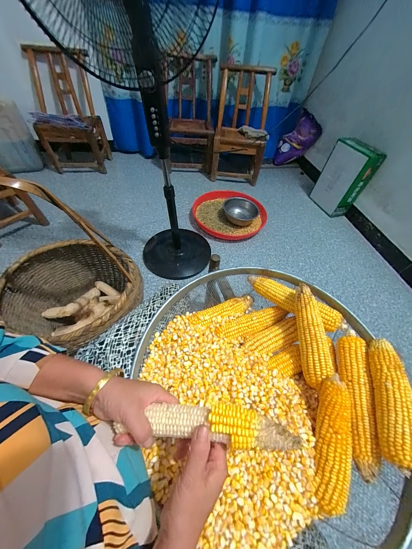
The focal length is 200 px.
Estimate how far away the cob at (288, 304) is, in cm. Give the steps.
Opposite edges: (248, 278), (341, 326)
True span ≈ 25.9 cm
Apparent span = √((341 − 248)² + (326 − 278)²) = 105 px
Distance = focal length × true span ÷ apparent span = 200 × 25.9 ÷ 105 = 49.3 cm
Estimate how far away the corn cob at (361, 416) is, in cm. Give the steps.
Opposite edges: (348, 333), (368, 482)
True span ≈ 28.6 cm
Apparent span = √((368 − 348)² + (482 − 333)²) = 150 px
Distance = focal length × true span ÷ apparent span = 200 × 28.6 ÷ 150 = 38.1 cm
